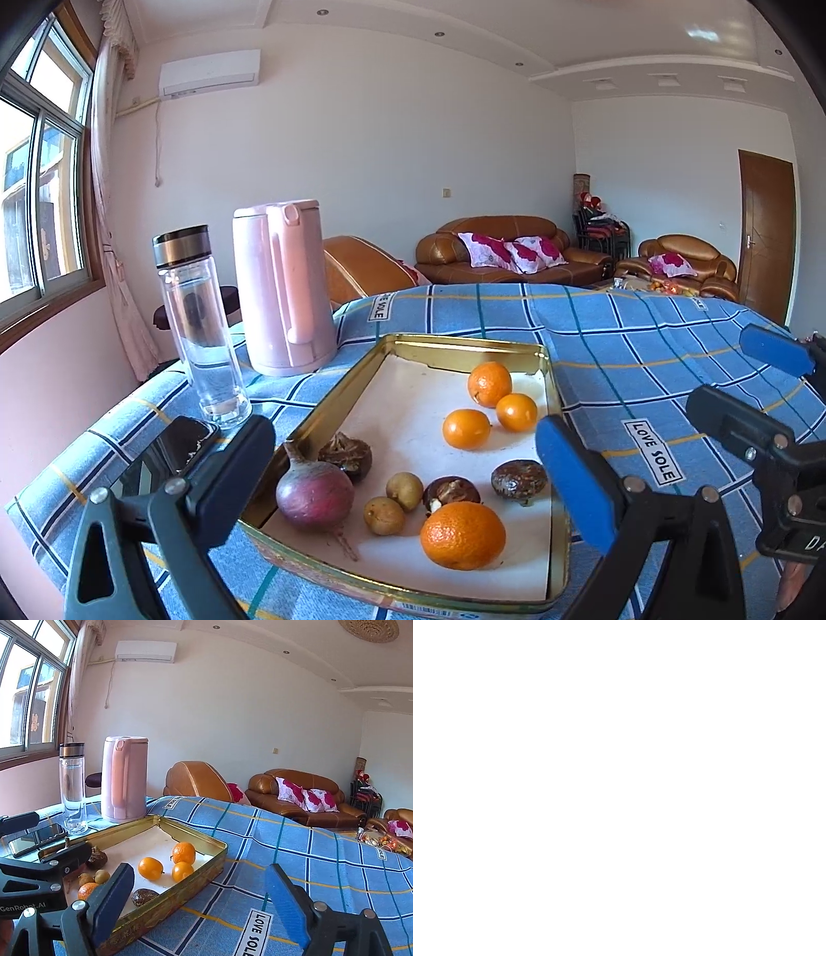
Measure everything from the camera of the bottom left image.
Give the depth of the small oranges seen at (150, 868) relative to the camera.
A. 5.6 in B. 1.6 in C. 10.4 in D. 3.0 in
C

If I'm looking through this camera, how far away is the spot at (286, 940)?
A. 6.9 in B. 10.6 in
A

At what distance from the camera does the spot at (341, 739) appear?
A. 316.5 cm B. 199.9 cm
A

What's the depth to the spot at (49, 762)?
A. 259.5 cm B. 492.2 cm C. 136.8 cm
C

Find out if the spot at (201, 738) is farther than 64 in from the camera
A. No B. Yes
B

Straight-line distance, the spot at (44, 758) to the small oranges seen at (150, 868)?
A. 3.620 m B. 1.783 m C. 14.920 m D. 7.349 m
B

